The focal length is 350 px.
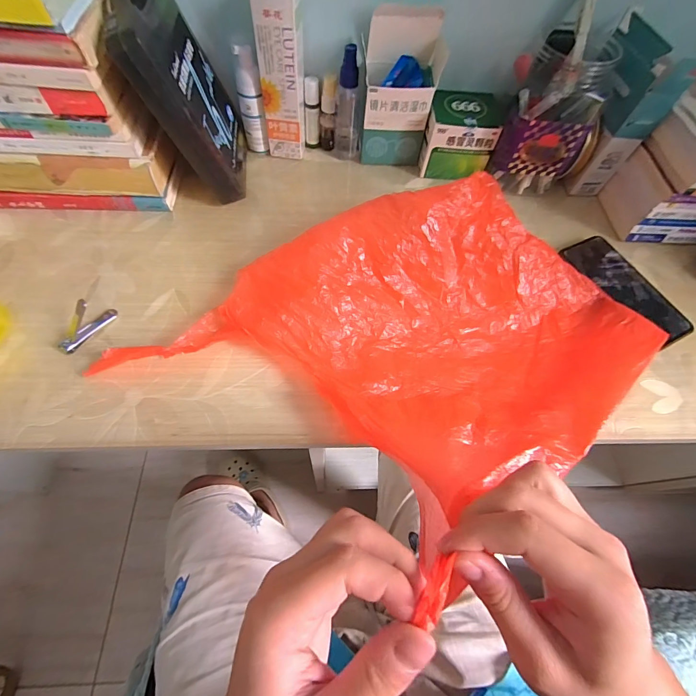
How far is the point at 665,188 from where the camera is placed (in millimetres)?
402

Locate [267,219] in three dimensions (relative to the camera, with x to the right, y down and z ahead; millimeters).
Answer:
(-102, -162, 441)

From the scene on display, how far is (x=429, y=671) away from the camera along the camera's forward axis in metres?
0.351

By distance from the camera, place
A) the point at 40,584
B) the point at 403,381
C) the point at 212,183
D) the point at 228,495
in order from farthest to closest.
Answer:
the point at 40,584 > the point at 228,495 > the point at 212,183 > the point at 403,381

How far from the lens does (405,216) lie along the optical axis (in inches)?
13.52

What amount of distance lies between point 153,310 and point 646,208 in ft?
1.921

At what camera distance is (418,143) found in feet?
1.548

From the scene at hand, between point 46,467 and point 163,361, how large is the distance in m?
0.878

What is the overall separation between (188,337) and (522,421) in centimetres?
31.8

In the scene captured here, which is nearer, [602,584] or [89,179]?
[602,584]

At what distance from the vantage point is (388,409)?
29.7 centimetres

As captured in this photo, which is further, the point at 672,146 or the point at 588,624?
the point at 672,146

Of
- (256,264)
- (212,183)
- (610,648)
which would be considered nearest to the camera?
(610,648)

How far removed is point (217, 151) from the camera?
382mm

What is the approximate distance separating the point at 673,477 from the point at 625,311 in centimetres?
78.1

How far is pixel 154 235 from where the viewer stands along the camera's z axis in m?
0.419

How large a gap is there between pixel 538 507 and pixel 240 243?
386 millimetres

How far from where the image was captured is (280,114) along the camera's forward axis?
0.436m

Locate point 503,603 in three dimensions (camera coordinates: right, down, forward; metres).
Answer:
(0.074, 0.122, 0.167)

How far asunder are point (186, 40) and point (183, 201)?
0.161 meters

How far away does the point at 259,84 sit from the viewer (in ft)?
1.355

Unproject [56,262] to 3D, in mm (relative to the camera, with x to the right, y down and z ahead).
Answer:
(-324, -95, 389)

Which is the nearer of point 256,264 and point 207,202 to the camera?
point 256,264
